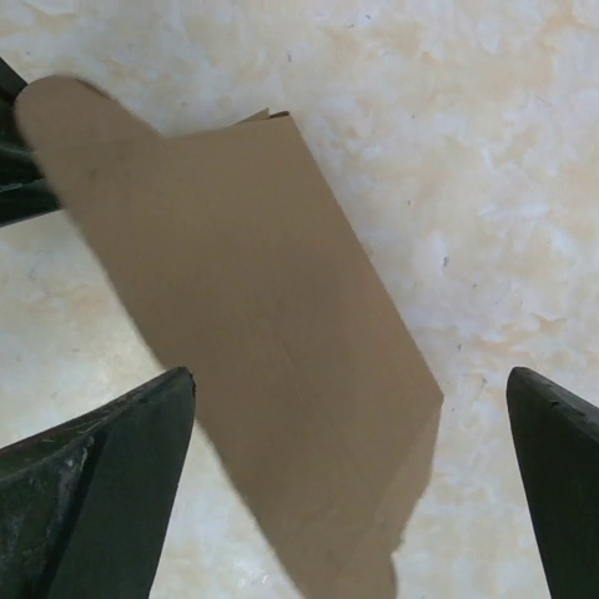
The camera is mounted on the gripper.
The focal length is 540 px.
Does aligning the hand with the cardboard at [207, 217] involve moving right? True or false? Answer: False
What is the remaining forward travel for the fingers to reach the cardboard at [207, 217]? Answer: Roughly 3.4 in
